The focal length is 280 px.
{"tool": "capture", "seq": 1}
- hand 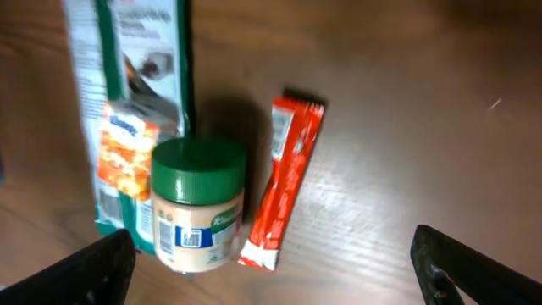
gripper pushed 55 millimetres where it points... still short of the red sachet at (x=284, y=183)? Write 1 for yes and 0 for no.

1

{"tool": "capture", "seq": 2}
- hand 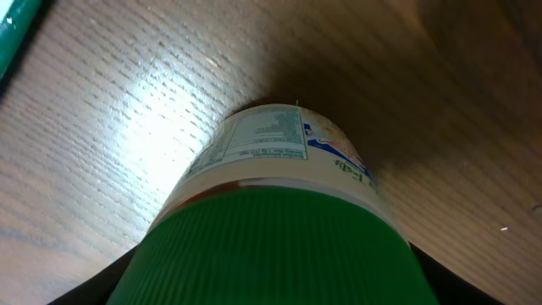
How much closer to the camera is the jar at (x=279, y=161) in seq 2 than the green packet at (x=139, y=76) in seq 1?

148 millimetres.

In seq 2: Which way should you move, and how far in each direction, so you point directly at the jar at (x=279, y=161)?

3 millimetres right and 37 millimetres up.

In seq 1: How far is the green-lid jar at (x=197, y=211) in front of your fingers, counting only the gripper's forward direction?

71 millimetres.

